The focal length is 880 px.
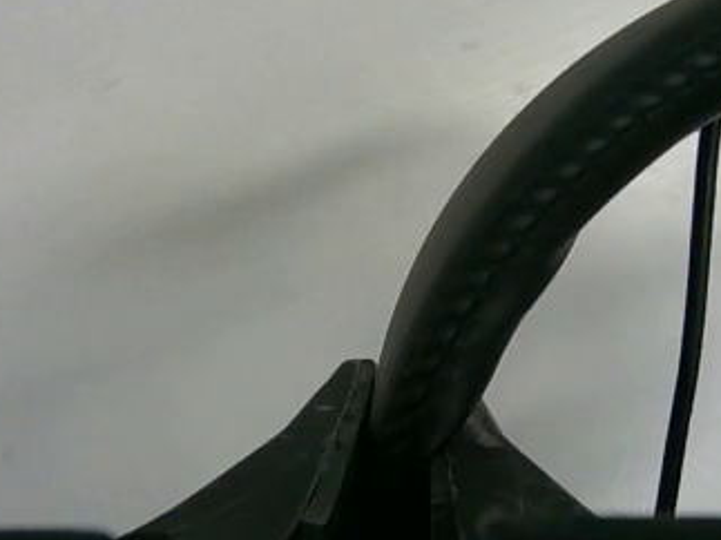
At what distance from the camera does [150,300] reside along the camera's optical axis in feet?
1.248

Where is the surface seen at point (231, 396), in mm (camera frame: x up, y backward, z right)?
(-55, -384, -55)

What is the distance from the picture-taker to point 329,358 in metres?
0.382

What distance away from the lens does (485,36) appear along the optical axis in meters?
0.369

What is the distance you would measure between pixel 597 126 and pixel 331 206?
28.5cm

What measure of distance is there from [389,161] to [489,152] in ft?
0.878

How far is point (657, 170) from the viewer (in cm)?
37.4

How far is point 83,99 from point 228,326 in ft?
0.366

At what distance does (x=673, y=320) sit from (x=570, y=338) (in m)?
0.047

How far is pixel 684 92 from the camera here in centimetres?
9.2

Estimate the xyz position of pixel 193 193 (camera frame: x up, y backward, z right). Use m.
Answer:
(0.032, -0.376, -0.070)

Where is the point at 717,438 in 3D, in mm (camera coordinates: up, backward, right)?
(-77, -385, 164)

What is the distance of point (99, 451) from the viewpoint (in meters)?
0.387

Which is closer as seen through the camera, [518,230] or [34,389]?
[518,230]

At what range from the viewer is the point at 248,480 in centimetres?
9.6

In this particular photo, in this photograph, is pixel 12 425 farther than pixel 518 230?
Yes

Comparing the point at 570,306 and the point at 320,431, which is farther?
the point at 570,306

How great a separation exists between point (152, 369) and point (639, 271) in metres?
0.217

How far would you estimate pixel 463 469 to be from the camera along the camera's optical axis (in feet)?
0.313

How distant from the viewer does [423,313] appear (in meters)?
0.103
